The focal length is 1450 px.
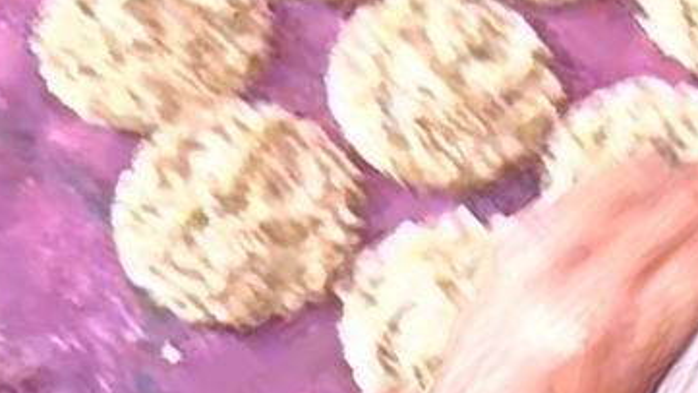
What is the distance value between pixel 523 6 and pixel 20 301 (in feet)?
0.660

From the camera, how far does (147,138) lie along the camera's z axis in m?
0.493

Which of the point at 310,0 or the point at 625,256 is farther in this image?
the point at 310,0

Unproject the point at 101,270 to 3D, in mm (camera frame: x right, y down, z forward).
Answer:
(-81, 24, 483)

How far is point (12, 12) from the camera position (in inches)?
20.84

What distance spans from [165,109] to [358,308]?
99mm

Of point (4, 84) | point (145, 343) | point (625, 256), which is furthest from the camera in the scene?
point (4, 84)

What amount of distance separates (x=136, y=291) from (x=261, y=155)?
60 millimetres

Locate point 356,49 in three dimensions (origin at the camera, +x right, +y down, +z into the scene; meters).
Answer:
(0.003, -0.051, 0.506)

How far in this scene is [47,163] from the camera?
0.497 m

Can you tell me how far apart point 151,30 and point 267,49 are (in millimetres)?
41

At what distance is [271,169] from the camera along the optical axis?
483 mm

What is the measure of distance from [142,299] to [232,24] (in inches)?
4.13

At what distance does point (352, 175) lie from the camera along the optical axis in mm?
486

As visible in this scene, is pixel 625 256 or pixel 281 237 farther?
pixel 281 237

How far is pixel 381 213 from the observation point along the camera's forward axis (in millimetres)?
480

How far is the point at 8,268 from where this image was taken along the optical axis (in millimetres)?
478

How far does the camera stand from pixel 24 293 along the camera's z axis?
18.72 inches

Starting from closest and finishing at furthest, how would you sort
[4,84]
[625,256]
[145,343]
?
[625,256] → [145,343] → [4,84]

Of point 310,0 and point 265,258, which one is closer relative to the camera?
point 265,258

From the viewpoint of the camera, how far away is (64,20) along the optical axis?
51.5cm

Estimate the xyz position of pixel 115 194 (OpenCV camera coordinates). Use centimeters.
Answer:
(-7.7, -0.1, 48.4)

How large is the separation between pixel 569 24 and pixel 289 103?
105 millimetres
